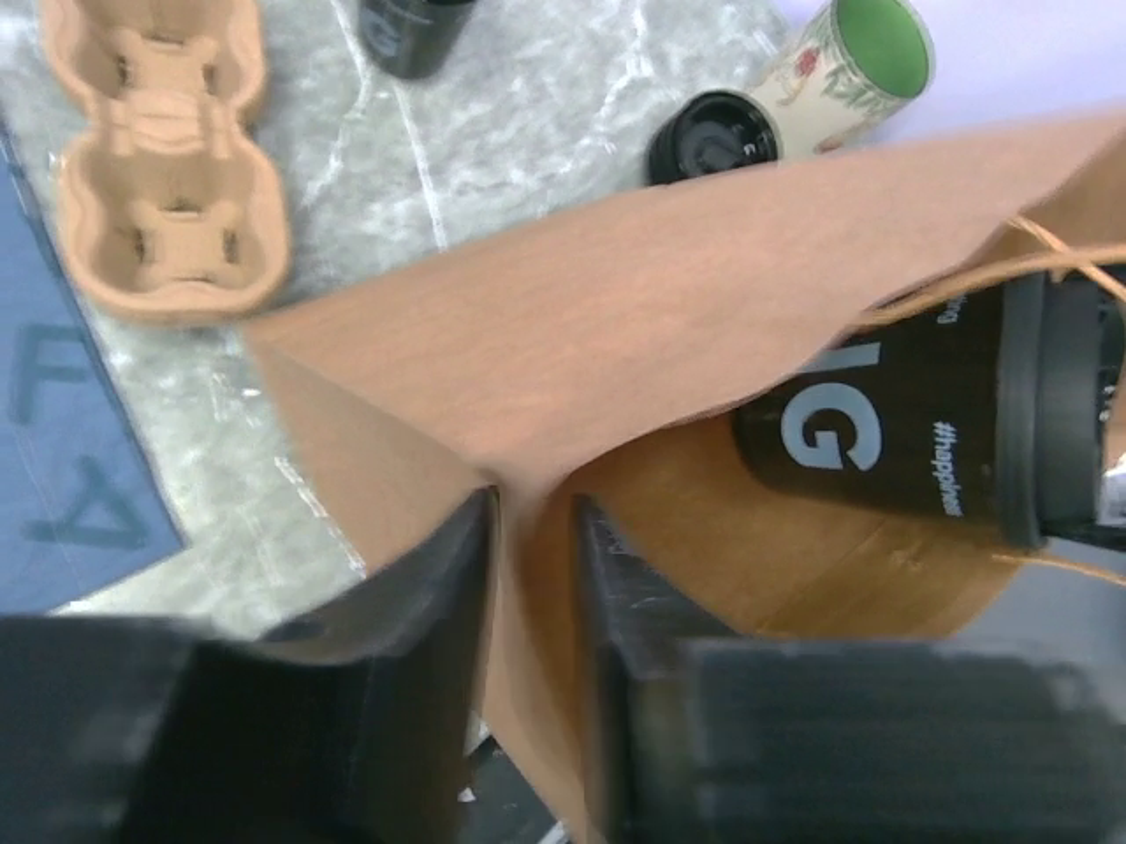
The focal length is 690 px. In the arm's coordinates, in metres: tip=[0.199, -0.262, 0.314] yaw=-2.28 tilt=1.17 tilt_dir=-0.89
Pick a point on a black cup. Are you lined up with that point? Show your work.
Black cup: at (959, 412)
Where the gripper would land if lowered vertically: (360, 568)
Gap right in the image ≈ 0.117 m
Gap up in the image ≈ 0.032 m
Image right, in the arm's axes = (cos(yaw), sin(yaw)) = (cos(-2.28), sin(-2.28)) = (-0.651, -0.759)
Image up, in the arm's axes = (-sin(yaw), cos(yaw)) = (0.759, -0.651)
Move = gap right * image right + gap up * image up = 0.117 * (-0.651, -0.759) + 0.032 * (0.759, -0.651) = (-0.052, -0.110) m
New position = tip + move = (0.199, -0.262) + (-0.052, -0.110) = (0.147, -0.372) m
Distance to move = sqrt((-0.052)^2 + (-0.110)^2) = 0.122 m
Lined up (within 0.02 m)? 0.122 >= 0.02, so no
